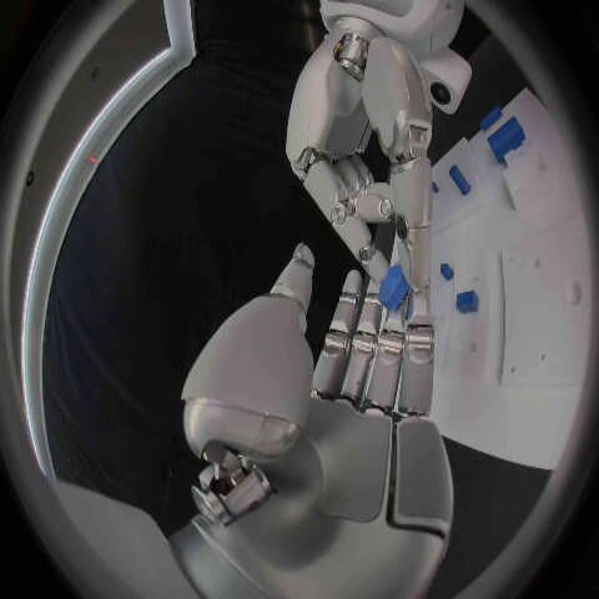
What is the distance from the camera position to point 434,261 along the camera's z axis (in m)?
0.21

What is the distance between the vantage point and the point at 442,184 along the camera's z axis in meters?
0.21

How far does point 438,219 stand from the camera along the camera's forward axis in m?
0.22

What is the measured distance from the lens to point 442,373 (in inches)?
5.81

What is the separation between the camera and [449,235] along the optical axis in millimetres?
187
